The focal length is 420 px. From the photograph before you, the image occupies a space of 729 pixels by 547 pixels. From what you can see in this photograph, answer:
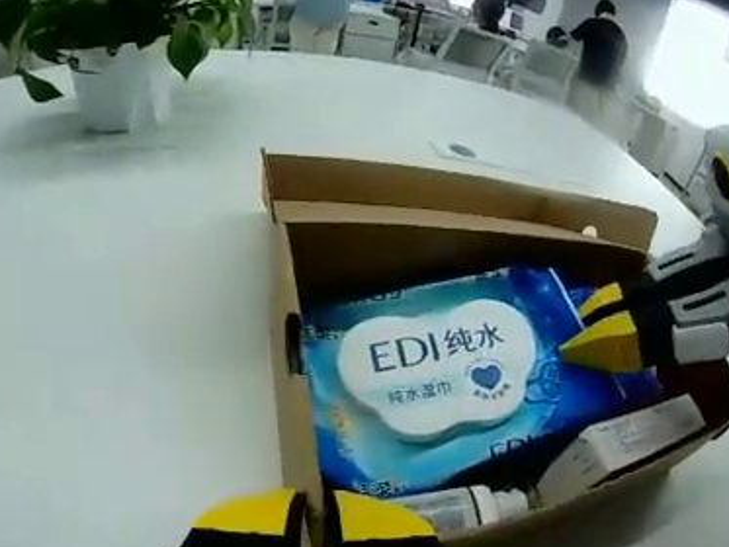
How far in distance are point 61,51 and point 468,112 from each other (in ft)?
2.343

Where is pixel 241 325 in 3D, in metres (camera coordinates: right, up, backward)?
(-0.081, -0.034, -0.263)

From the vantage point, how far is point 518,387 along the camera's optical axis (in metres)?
0.201

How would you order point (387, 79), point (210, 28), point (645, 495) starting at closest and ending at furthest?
point (645, 495) < point (210, 28) < point (387, 79)

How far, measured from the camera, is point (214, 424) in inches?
8.10

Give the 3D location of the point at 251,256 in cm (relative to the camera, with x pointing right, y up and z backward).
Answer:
(-8.9, 1.3, -31.6)

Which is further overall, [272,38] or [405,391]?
[272,38]

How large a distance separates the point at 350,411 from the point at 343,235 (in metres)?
0.090

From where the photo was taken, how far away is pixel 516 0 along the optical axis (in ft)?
9.286

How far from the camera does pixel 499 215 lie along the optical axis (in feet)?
1.336

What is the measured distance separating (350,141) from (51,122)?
46.8 cm

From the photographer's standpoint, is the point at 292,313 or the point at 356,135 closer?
the point at 292,313

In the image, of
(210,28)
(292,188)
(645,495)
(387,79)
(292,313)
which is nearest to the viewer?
(292,313)

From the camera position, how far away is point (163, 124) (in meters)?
0.491

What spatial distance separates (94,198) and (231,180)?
0.144 m

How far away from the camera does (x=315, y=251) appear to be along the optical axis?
8.57 inches

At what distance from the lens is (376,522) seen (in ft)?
0.273

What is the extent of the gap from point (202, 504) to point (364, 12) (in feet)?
10.254

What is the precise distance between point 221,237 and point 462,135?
46.7 centimetres

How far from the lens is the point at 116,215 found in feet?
1.069

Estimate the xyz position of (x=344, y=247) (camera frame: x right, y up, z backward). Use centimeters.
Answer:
(-1.0, 1.4, -22.0)

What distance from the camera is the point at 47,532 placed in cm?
12.9

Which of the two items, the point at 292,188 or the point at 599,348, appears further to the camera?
the point at 292,188
